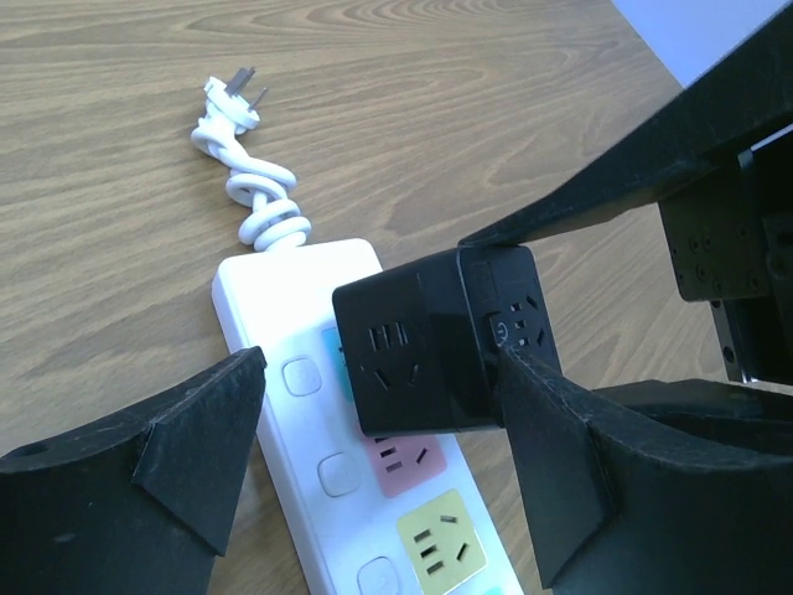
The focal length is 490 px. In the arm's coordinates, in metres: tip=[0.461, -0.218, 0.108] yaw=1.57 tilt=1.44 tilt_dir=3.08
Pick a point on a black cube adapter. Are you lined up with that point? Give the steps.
Black cube adapter: at (425, 325)
Where the gripper would land if lowered vertically: (322, 415)
Offset right in the picture ≈ 0.016 m
Offset up in the picture ≈ 0.015 m
Picture right, in the arm's axes = (cos(yaw), sin(yaw)) = (cos(1.57), sin(1.57)) = (0.001, 1.000)
Picture up, in the arm's axes = (-sin(yaw), cos(yaw)) = (-1.000, 0.001)
Move = offset right × picture right + offset up × picture up = 0.016 × (0.001, 1.000) + 0.015 × (-1.000, 0.001) = (-0.015, 0.016) m
Target = tip + move = (0.461, -0.218) + (-0.015, 0.016) = (0.446, -0.202) m
Length of the move = √((-0.015)² + 0.016²) = 0.022 m
Lined up (within 0.02 m)? 0.022 ≥ 0.02, so no
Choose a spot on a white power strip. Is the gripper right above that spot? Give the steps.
White power strip: at (389, 520)
Where the gripper would land if lowered vertically: (322, 415)
Offset right in the picture ≈ 0.031 m
Offset up in the picture ≈ -0.038 m
Picture right, in the arm's axes = (cos(yaw), sin(yaw)) = (cos(1.57), sin(1.57)) = (0.001, 1.000)
Picture up, in the arm's axes = (-sin(yaw), cos(yaw)) = (-1.000, 0.001)
Move = offset right × picture right + offset up × picture up = 0.031 × (0.001, 1.000) + (-0.038) × (-1.000, 0.001) = (0.038, 0.031) m
Target = tip + move = (0.461, -0.218) + (0.038, 0.031) = (0.499, -0.187) m
Length of the move = √(0.038² + 0.031²) = 0.049 m
Lined up (within 0.02 m)? 0.049 ≥ 0.02, so no
